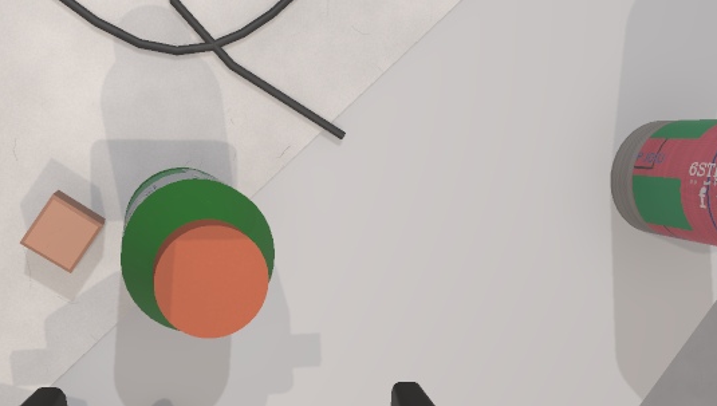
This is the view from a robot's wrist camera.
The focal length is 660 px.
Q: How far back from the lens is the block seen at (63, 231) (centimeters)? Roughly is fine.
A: Approx. 24 centimetres
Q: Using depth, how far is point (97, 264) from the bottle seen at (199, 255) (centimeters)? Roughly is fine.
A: Approx. 12 centimetres
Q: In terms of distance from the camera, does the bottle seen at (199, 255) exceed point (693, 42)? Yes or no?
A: No
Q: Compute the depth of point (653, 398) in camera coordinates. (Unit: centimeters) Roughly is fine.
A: Approx. 151 centimetres
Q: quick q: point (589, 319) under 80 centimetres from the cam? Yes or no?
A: Yes
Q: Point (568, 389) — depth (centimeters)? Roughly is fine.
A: Approx. 35 centimetres
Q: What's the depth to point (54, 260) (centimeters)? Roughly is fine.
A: Approx. 24 centimetres
